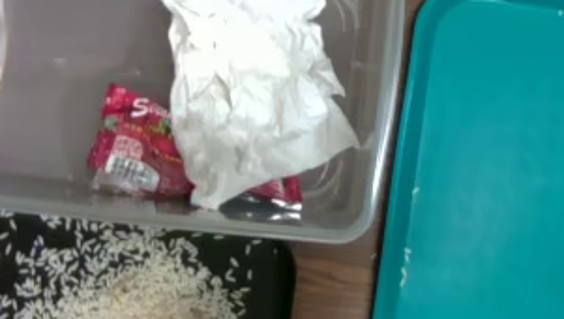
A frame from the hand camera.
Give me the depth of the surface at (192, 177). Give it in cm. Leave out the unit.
37.3
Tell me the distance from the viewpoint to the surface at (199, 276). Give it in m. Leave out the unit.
0.422
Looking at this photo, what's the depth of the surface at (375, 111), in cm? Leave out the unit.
35.8
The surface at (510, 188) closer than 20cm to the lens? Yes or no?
no
